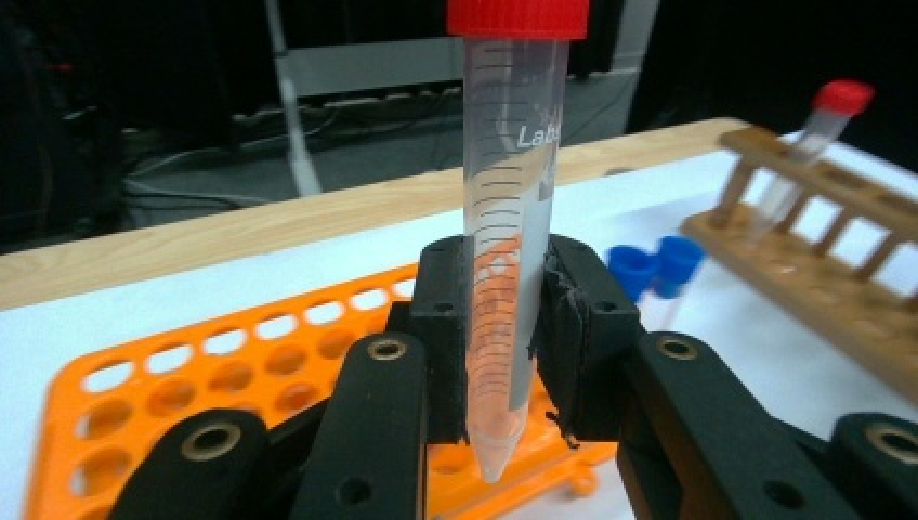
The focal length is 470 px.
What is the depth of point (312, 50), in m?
1.48
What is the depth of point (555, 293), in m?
0.08
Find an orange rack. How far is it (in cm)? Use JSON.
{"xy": [254, 360], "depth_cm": 20.2}
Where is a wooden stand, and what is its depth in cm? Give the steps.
Position in the image: (864, 319)
Edges: (788, 311), (879, 187)
Size in the image = √((879 - 788)² + (311 - 187)²) = 154 px
Real size ≈ 8.8 cm
Distance from the camera = focal length × real size / size in the image = 470 × 8.8 / 154 = 26.9 cm
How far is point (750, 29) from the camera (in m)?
1.07
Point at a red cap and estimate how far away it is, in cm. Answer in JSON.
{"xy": [845, 94], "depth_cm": 25.4}
